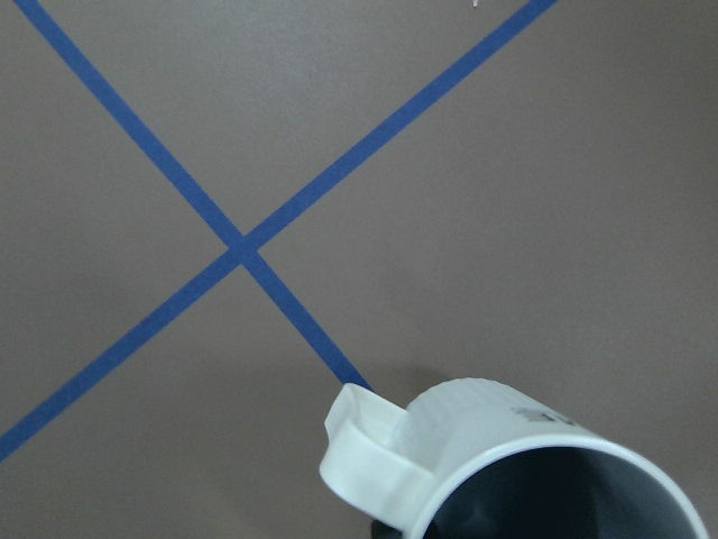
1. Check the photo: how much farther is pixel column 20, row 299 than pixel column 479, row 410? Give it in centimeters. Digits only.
7.3
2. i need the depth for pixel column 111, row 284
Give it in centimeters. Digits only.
26.4
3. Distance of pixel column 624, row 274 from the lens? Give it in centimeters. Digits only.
26.9
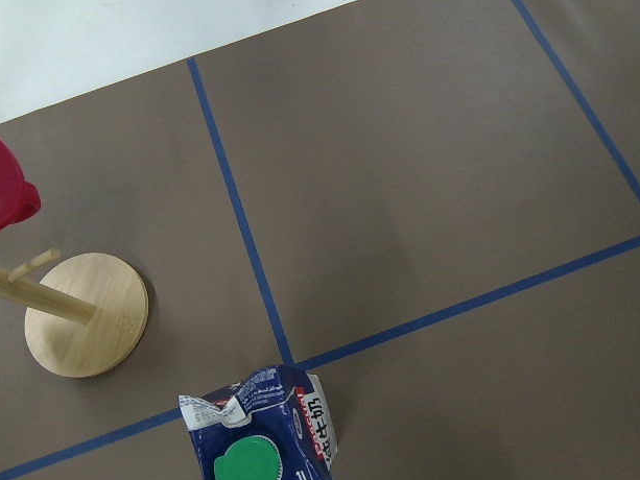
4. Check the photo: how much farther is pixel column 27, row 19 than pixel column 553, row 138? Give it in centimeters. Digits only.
22.7
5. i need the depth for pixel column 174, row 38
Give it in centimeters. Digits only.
72.6
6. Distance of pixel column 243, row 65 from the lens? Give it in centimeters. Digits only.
59.0
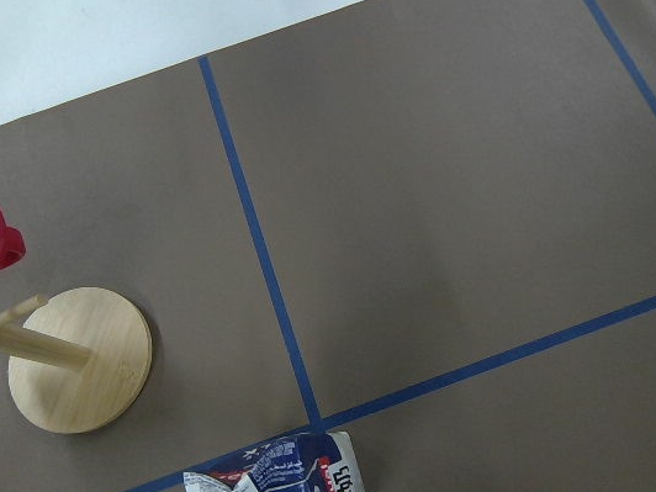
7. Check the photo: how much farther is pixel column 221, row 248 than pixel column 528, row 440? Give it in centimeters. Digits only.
8.5
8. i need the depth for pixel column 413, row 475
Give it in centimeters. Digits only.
46.1
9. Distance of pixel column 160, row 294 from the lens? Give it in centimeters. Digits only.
53.5
